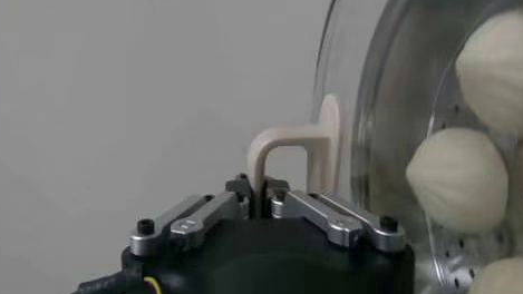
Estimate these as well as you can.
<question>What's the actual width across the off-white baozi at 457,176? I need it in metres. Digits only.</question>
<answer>0.062</answer>
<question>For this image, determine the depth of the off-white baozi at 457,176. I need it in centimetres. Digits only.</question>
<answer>25.0</answer>
